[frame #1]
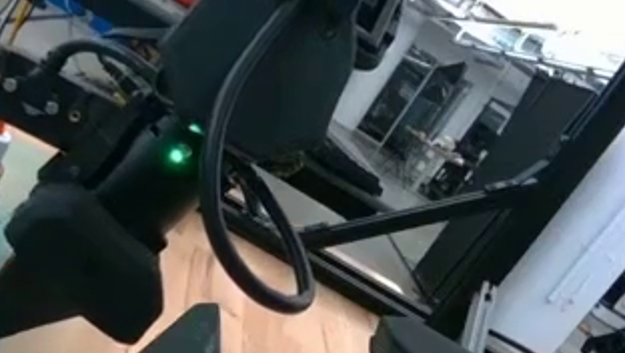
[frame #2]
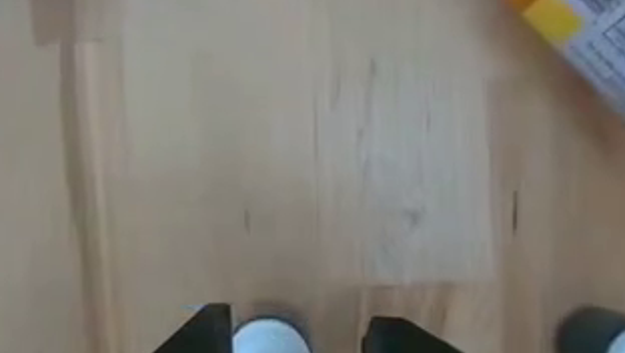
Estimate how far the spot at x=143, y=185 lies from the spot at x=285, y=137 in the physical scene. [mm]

My estimate is 37 millimetres.

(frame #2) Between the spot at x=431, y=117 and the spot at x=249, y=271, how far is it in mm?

I get 58 millimetres.

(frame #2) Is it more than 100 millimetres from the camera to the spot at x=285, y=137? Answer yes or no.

Yes.

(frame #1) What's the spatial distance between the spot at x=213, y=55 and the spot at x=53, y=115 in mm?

About 97 millimetres.

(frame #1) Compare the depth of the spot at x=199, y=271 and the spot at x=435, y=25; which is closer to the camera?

The spot at x=199, y=271 sits closer.

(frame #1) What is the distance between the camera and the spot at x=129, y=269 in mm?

Somewhere near 241 millimetres.

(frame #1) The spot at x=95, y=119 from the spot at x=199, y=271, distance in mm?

~354 millimetres

